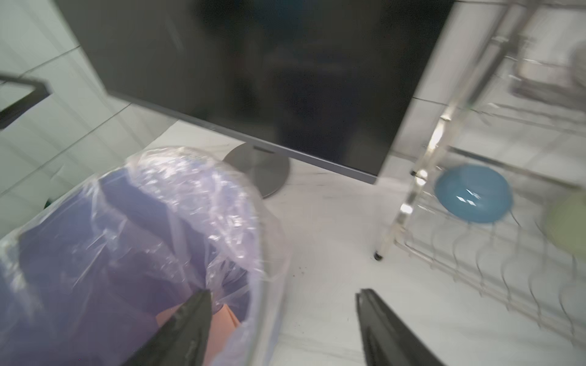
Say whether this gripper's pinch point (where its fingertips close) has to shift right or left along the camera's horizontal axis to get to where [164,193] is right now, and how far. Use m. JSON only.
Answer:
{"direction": "left", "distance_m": 0.135}

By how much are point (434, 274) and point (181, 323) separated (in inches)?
17.76

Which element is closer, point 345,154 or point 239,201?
point 239,201

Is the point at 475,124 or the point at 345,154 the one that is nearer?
the point at 345,154

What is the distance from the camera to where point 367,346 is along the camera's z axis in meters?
0.089

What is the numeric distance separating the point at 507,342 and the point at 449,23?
43.1 cm

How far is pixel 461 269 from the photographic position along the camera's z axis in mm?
378

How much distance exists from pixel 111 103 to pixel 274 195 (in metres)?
0.582

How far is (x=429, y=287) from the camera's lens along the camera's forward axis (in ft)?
1.206

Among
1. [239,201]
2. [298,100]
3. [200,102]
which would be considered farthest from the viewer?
[200,102]

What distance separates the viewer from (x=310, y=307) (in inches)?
14.58

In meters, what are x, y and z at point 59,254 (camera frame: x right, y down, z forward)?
(-0.239, 0.071, 0.217)

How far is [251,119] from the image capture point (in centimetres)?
33.4

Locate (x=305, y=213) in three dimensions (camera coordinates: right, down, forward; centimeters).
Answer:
(4.8, 6.6, 48.1)

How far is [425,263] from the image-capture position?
0.391m

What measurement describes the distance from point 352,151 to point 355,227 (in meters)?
0.216

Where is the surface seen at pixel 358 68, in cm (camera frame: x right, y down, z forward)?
(7.9, -11.6, 22.0)

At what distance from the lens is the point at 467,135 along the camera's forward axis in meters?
0.446

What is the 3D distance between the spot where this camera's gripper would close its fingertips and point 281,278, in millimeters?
68

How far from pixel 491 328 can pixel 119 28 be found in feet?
2.478

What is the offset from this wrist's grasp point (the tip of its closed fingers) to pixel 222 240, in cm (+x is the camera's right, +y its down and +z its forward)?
(-7.7, 1.4, 15.4)

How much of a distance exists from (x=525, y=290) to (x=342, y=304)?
30.9cm

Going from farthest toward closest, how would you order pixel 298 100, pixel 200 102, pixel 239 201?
pixel 200 102
pixel 298 100
pixel 239 201

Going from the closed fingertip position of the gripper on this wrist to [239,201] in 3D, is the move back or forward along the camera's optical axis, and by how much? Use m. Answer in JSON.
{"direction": "forward", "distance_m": 0.095}

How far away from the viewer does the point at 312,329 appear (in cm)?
35.1

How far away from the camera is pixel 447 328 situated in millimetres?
332
